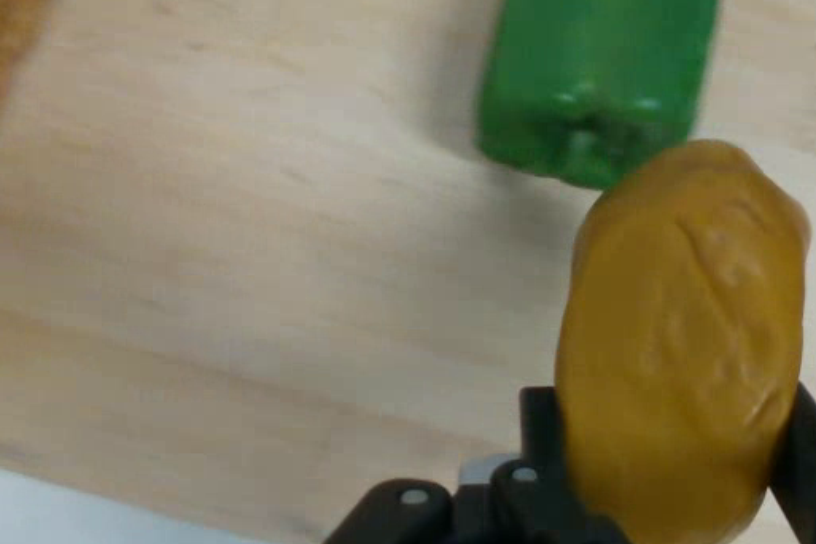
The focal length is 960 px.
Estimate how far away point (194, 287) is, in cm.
29.1
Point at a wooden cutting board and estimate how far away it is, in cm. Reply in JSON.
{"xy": [240, 263], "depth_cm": 29.4}
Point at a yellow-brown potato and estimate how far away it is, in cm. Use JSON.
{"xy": [686, 365], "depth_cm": 16.9}
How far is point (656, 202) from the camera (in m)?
0.177
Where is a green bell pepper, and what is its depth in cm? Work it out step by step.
Pixel: (600, 54)
Edges: (495, 35), (704, 77)
Apparent span = √((704 − 495)² + (77 − 35)²) = 213 px
Physical span ≈ 5.7 cm
Distance from the camera = focal length × physical span / apparent span = 960 × 5.7 / 213 = 25.7 cm
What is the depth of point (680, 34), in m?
0.254
